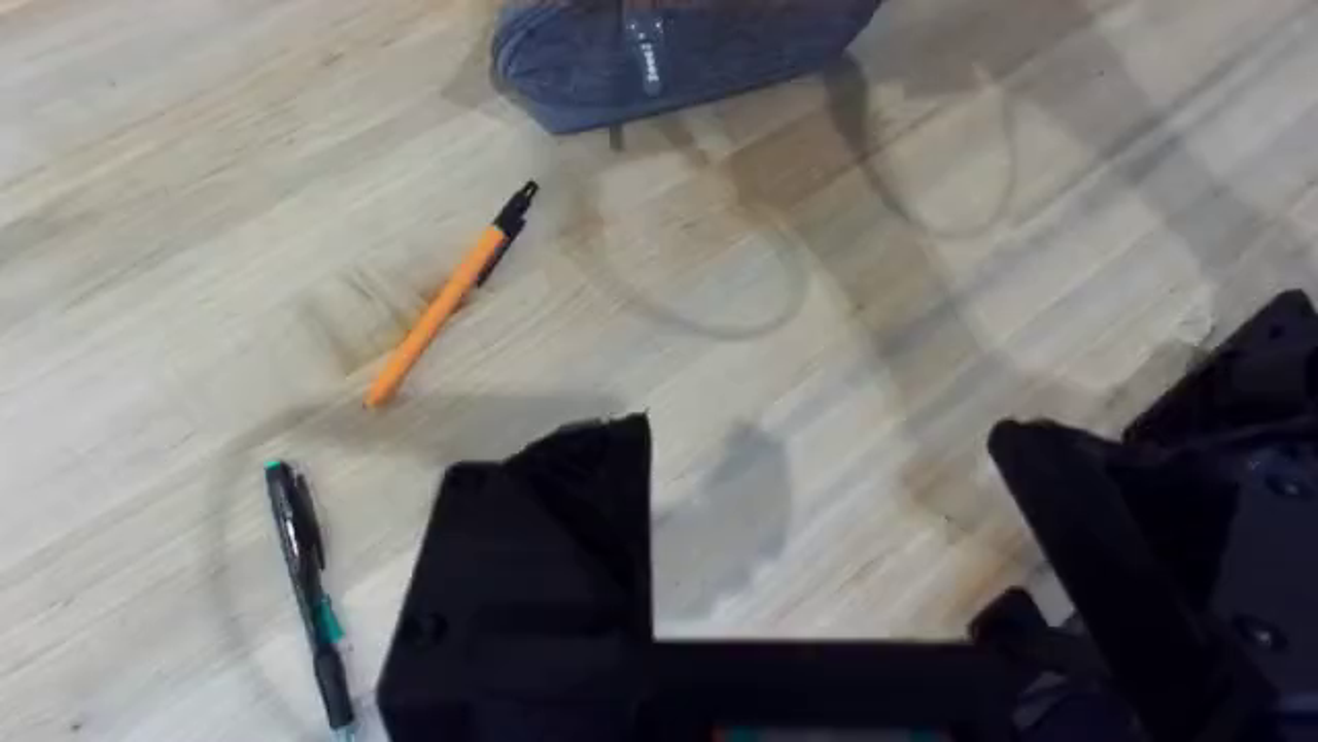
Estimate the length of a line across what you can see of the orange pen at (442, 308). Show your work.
Real size ≈ 14.7 cm
Edge pixels: (367, 405), (539, 186)
Apparent size = √((539 − 367)² + (405 − 186)²) = 278 px
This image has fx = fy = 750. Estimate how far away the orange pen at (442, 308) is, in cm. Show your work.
Distance from the camera = focal length × real size ÷ apparent size = 750 × 14.7 ÷ 278 = 39.7 cm
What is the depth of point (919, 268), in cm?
47.4
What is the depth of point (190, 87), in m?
0.375
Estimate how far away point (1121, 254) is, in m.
0.518
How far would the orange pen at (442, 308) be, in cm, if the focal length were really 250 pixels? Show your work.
Distance from the camera = focal length × real size ÷ apparent size = 250 × 14.7 ÷ 278 = 13.2 cm
